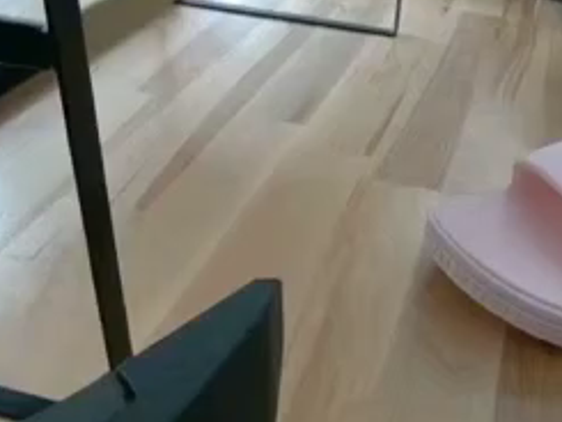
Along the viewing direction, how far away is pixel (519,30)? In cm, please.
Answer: Maybe 58.9 centimeters.
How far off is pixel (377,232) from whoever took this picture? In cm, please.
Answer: 36.1 centimeters from the camera.
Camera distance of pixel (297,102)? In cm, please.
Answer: About 47.8 centimeters from the camera.
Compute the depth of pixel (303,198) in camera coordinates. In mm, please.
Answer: I'd say 386 millimeters.
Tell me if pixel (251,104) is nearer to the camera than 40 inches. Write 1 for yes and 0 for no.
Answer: 1
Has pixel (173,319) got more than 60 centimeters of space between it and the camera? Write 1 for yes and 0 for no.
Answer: 0
